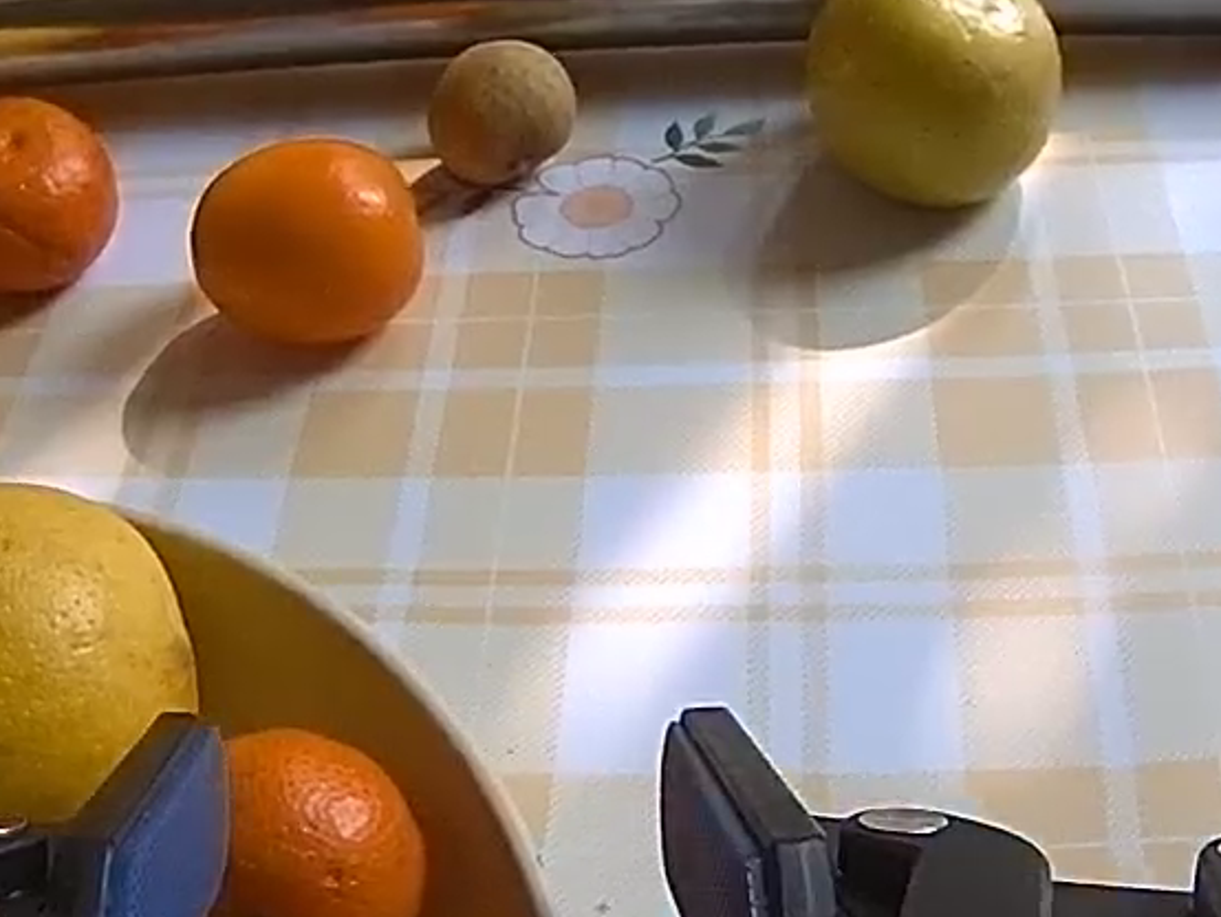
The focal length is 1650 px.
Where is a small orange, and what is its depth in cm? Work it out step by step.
Position in the image: (303, 239)
Endpoints: (190, 241), (422, 241)
Apparent span = 422 - 190 = 232 px
True span ≈ 4.0 cm
Depth = focal length * true span / apparent span = 1650 * 4.0 / 232 = 28.4 cm
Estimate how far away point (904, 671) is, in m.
0.224
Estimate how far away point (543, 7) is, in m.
0.329
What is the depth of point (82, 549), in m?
0.200
